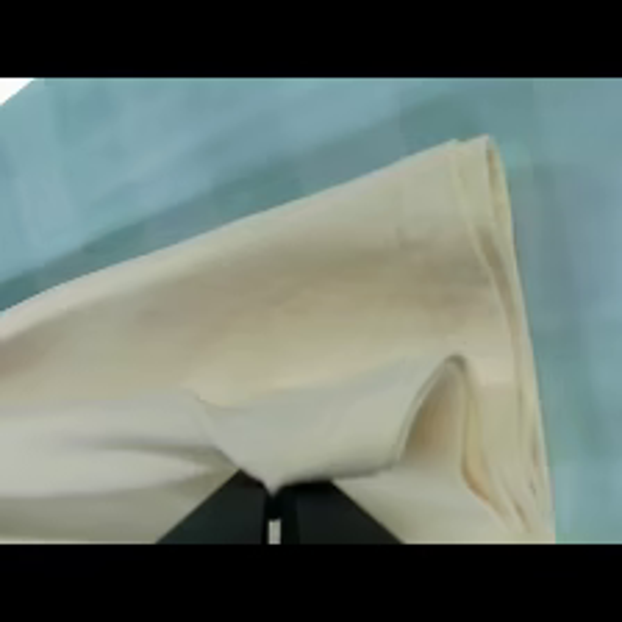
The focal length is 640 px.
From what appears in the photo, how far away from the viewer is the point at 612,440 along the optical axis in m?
0.17

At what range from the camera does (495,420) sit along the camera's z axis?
0.612ft

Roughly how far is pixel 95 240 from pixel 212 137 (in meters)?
0.08

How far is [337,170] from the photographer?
0.20 metres

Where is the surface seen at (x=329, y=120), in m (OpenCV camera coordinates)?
(0.019, -0.072, 0.204)

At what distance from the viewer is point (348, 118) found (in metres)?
0.20

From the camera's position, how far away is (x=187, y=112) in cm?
23.6

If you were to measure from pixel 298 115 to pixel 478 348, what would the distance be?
95 millimetres

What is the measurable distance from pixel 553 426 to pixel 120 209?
0.18 m

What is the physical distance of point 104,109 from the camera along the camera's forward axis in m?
0.26

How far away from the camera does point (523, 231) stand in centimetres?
17.8

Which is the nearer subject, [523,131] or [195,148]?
[523,131]

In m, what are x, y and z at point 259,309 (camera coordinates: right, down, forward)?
(-0.003, -0.013, 0.220)

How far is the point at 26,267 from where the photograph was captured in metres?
0.31

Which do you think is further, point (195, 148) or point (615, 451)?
point (195, 148)

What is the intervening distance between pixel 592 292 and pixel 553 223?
0.83 inches

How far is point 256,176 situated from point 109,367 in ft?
0.30

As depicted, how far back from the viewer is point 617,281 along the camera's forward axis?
0.545 ft

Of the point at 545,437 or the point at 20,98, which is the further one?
the point at 20,98

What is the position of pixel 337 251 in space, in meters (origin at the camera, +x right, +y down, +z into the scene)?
(0.022, -0.030, 0.204)

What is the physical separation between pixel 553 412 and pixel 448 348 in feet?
0.11
